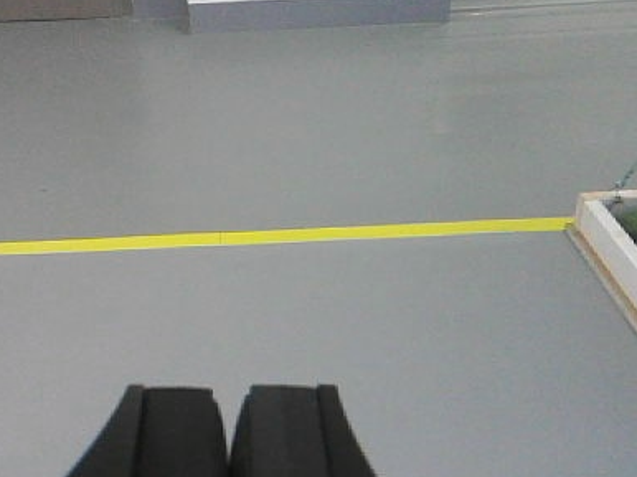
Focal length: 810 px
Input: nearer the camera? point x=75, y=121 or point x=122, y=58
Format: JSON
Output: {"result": "point x=75, y=121"}
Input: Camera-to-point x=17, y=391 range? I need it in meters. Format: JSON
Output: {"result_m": 1.39}
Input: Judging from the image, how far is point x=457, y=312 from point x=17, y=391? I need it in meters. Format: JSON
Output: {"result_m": 0.82}
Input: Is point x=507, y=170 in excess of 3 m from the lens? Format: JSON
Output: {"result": false}
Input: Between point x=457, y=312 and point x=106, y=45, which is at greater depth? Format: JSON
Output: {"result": "point x=106, y=45"}
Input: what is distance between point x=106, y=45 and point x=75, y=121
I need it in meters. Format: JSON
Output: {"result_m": 0.66}
